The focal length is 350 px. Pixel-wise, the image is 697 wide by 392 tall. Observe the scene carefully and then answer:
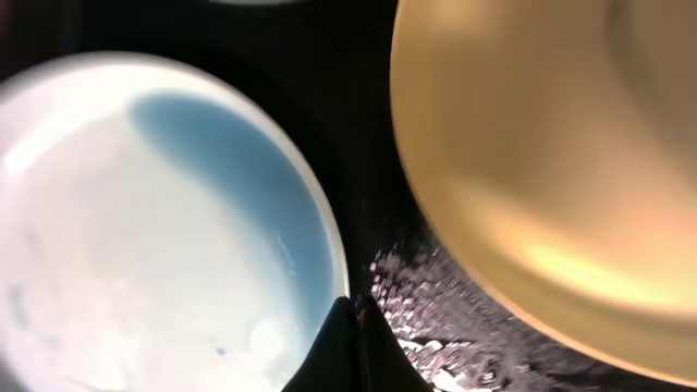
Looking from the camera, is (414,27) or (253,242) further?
(253,242)

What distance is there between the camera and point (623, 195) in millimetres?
118

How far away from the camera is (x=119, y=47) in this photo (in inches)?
6.30

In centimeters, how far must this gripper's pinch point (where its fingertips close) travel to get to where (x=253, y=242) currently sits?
5.9

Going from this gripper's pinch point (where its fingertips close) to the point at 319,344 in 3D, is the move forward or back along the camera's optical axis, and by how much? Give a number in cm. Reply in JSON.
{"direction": "back", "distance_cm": 2.7}

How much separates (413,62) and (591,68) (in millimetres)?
59

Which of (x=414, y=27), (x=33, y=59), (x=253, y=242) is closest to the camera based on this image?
(x=414, y=27)

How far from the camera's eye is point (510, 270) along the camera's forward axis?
0.127m

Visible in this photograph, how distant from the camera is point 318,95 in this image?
0.468 feet

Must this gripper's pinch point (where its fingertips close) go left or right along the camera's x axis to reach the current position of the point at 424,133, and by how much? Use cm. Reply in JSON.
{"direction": "right", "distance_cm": 2.8}

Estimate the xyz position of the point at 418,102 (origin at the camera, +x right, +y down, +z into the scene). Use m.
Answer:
(0.025, -0.032, 0.122)

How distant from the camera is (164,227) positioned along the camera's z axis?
0.476ft

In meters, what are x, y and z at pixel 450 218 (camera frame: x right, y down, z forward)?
(0.038, 0.009, 0.129)

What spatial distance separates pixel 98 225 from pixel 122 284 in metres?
0.027

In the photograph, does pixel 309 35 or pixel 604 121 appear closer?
pixel 604 121

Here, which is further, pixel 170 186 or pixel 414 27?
pixel 170 186

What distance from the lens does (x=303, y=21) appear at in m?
0.140

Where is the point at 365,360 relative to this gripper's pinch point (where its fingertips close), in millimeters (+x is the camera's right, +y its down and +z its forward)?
(4, -5, -32)

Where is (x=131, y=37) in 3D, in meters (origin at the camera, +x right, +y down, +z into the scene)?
(-0.097, -0.071, 0.158)

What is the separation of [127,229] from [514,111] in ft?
0.521

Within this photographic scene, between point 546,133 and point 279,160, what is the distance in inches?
3.75

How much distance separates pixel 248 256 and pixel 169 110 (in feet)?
0.217

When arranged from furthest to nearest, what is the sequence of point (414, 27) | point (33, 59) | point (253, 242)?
point (33, 59) > point (253, 242) > point (414, 27)

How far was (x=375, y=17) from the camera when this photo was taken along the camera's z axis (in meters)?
0.133

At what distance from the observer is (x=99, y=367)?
15.2 centimetres

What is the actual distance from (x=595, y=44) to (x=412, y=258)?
0.097 metres

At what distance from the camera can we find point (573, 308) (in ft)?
0.409
